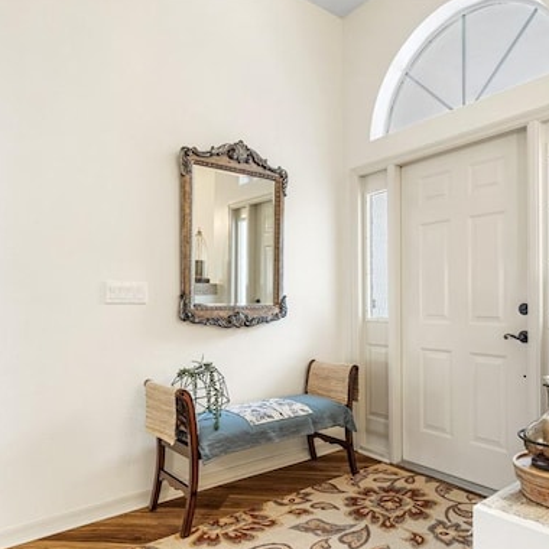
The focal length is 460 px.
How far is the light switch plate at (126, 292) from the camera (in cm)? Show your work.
Opposite edges: (103, 292), (148, 293)
Actual size ≈ 23.7 cm
Apparent size = √((148 − 103)² + (293 − 292)²) = 45 px
Depth = focal length × actual size ÷ apparent size = 460 × 23.7 ÷ 45 = 242.3 cm
